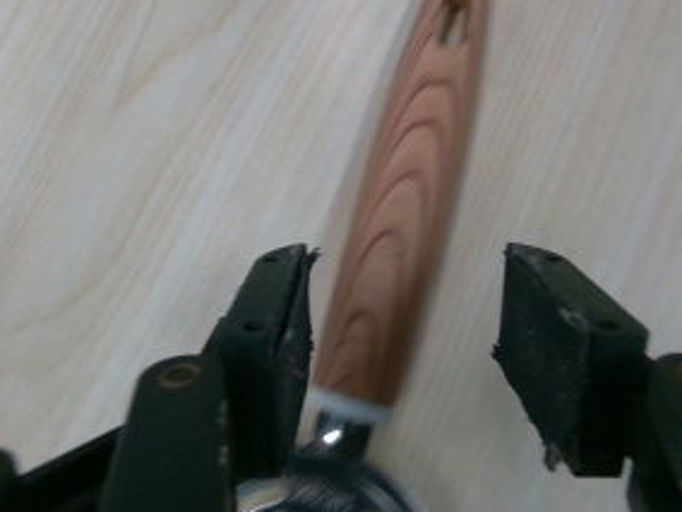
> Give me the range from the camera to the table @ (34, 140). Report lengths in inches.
About 6.2in.
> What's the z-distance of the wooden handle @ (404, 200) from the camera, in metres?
About 0.138m.
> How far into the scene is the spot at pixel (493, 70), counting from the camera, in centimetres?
About 14.7cm.
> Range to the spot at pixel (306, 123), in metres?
About 0.150m.
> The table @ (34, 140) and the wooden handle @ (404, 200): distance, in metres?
About 0.111m.
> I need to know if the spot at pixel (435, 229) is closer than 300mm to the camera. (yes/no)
Yes.
